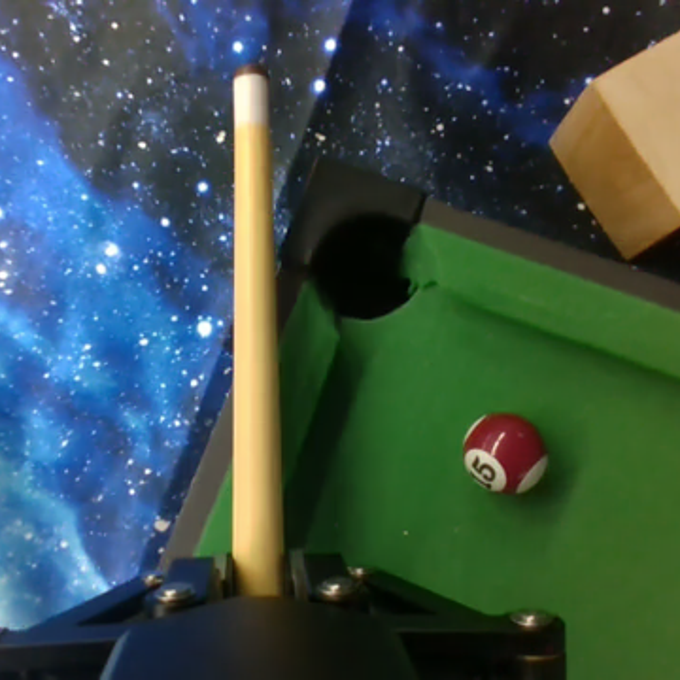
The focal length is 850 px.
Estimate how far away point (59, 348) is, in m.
0.344
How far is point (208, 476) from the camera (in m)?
0.266
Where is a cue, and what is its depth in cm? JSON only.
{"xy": [255, 333], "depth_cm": 18.6}
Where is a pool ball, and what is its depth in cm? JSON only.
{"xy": [503, 442], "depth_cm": 25.6}
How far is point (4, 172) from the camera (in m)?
0.358
